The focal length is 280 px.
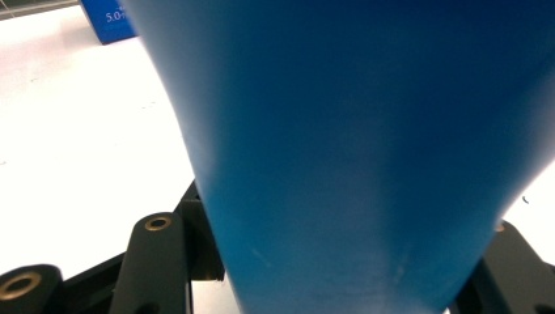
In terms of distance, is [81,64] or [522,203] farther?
[81,64]

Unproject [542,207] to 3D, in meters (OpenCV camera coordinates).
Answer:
(0.170, 0.032, 0.180)

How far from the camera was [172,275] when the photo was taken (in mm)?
61

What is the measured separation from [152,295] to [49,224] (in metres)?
0.181

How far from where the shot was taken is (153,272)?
61 millimetres

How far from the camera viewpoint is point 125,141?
0.241m

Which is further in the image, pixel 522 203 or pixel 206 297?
pixel 522 203

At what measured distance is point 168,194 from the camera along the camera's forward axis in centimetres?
19.9

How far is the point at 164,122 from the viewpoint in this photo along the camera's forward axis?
25.9 cm

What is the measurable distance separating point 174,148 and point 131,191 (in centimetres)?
4.9

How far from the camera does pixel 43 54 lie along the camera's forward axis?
0.380 m

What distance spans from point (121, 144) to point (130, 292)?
0.214 m

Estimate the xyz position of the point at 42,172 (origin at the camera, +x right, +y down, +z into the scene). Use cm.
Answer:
(-18.3, 1.1, 22.0)

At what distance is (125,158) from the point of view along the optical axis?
22.6cm

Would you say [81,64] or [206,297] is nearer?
[206,297]

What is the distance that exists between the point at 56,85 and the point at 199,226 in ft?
1.100

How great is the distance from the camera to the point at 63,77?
328 millimetres

